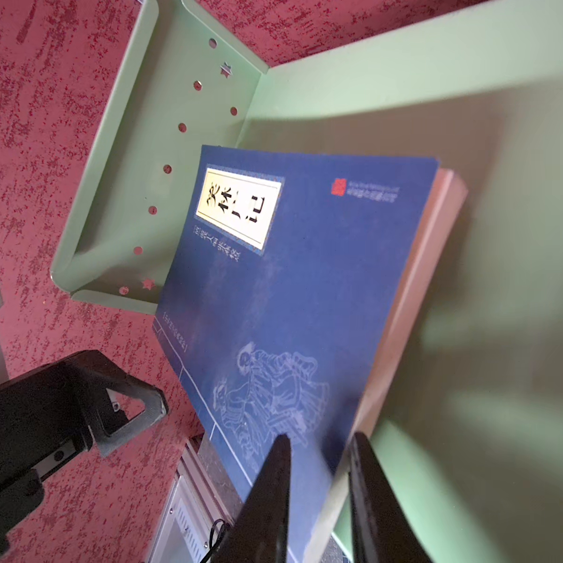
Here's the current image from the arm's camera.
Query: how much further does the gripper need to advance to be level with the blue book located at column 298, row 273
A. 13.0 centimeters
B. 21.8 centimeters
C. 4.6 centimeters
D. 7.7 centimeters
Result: C
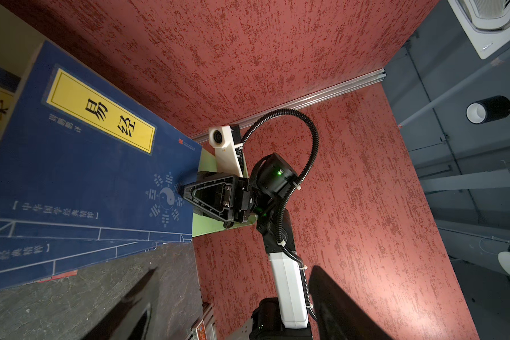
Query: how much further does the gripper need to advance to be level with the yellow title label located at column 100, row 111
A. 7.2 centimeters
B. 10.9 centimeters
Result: B
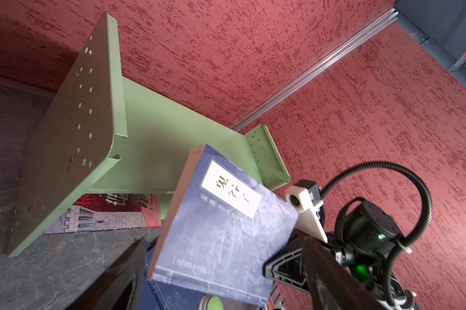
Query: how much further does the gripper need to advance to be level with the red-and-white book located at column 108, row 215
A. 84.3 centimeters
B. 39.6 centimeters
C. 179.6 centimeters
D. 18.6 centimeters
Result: D
